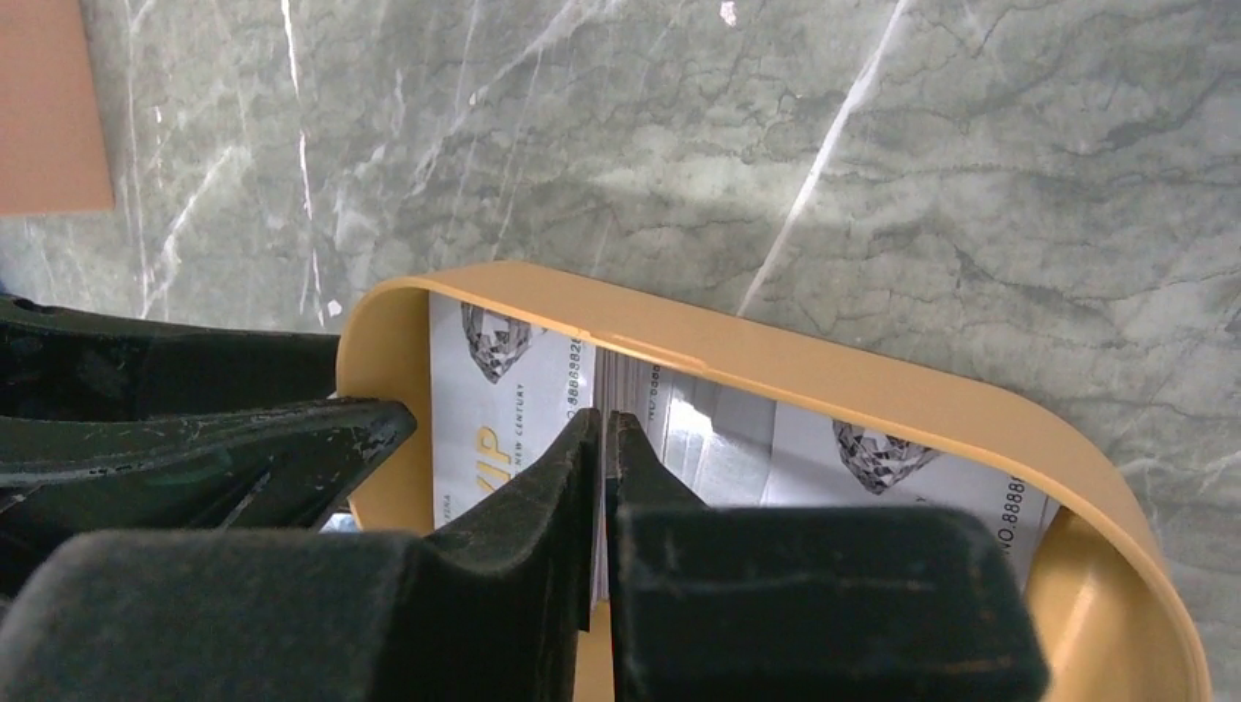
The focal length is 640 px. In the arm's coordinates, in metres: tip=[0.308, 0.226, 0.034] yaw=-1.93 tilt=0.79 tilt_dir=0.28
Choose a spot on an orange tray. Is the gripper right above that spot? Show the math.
Orange tray: pixel (1118, 635)
Where the gripper would land: (664, 393)
Error right in the image ~ 0.101 m
Error up in the image ~ -0.020 m
Image right, in the arm's axes = (cos(yaw), sin(yaw)) = (cos(-1.93), sin(-1.93)) = (-0.352, -0.936)
Image up, in the arm's axes = (-sin(yaw), cos(yaw)) = (0.936, -0.352)
Move = error right * image right + error up * image up = 0.101 * (-0.352, -0.936) + (-0.020) * (0.936, -0.352) = (-0.054, -0.087) m
Goal = tip + move = (0.308, 0.226) + (-0.054, -0.087) = (0.254, 0.139) m
Length of the move = sqrt((-0.054)**2 + (-0.087)**2) = 0.102 m
Lined up (within 0.02 m)? 0.102 >= 0.02, so no
